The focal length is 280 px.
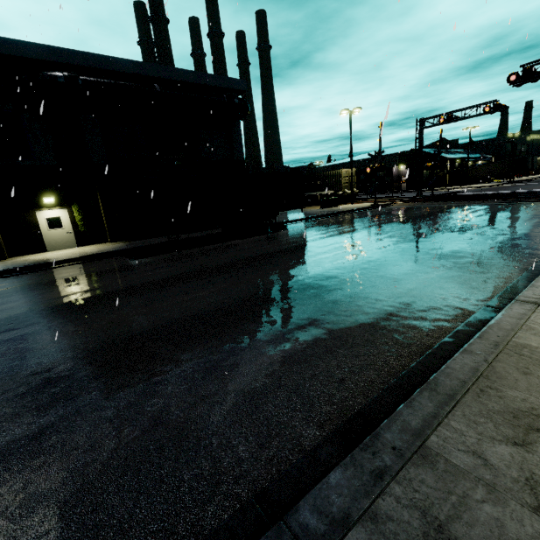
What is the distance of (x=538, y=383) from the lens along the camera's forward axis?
2.83m

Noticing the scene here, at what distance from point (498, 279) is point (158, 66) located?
21282mm

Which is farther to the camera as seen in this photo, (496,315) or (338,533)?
(496,315)

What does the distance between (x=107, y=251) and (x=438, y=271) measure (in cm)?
1478

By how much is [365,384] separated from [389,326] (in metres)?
1.67

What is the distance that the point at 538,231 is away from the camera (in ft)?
35.0

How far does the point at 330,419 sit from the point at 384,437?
2.34 ft

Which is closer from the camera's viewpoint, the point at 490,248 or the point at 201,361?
the point at 201,361

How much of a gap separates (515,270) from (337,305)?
4.76 meters

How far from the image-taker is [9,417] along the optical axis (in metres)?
3.56

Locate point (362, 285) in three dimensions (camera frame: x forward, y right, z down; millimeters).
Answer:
(6835, 2281, 388)

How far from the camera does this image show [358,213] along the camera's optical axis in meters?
23.7

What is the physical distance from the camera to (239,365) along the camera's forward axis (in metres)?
4.13

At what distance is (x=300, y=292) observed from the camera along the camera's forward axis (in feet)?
22.3

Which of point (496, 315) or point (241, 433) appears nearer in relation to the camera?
point (241, 433)

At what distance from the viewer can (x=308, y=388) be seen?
351 cm

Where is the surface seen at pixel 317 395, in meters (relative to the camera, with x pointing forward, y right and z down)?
(3.37, 0.57, 1.51)

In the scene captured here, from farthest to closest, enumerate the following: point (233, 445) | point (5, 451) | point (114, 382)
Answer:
point (114, 382) → point (5, 451) → point (233, 445)

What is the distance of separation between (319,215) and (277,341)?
776 inches

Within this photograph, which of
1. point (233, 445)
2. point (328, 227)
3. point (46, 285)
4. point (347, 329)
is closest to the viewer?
point (233, 445)

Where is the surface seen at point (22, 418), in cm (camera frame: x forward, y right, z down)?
(351, -305, 184)

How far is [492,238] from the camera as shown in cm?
1031

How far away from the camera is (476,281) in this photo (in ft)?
20.9
